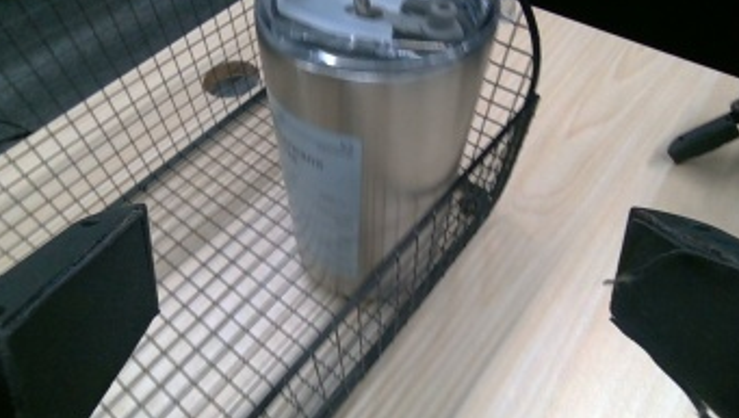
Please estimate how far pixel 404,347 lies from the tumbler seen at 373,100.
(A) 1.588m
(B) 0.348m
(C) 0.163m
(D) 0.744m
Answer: (C) 0.163m
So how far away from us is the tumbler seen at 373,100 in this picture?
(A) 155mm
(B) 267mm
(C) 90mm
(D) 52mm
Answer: (A) 155mm
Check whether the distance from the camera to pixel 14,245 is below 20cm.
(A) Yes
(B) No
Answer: (B) No
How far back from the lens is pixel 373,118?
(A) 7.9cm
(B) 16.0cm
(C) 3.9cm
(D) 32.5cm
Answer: (B) 16.0cm
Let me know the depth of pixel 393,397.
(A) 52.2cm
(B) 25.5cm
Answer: (B) 25.5cm
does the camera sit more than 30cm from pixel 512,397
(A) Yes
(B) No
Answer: (B) No
